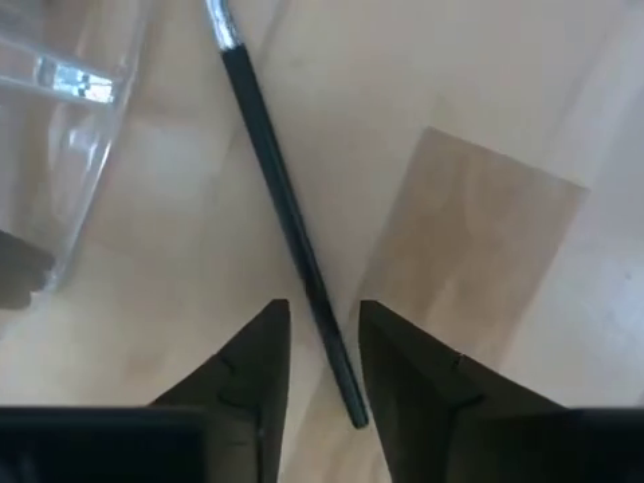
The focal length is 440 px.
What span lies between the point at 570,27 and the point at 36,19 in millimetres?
129

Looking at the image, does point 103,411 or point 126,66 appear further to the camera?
point 126,66

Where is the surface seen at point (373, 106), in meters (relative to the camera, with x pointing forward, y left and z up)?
(0.110, -0.013, 0.034)

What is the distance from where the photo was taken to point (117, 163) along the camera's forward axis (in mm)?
107

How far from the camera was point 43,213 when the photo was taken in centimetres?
10.8

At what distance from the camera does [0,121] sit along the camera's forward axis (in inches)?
4.03

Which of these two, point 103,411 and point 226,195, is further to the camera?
point 226,195

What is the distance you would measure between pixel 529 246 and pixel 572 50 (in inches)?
1.96

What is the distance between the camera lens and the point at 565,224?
122mm

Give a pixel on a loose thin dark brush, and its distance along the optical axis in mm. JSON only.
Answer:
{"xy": [278, 201], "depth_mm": 111}

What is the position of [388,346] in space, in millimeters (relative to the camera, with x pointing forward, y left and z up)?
(84, -13, -20)

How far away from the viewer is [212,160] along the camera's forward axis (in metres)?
0.110

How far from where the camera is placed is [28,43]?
0.326 ft

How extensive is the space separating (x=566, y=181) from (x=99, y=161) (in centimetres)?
12.2

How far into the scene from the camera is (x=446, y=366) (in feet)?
0.235

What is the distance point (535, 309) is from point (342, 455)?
71 mm

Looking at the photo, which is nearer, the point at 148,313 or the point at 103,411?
the point at 103,411

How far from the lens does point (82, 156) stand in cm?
10.6
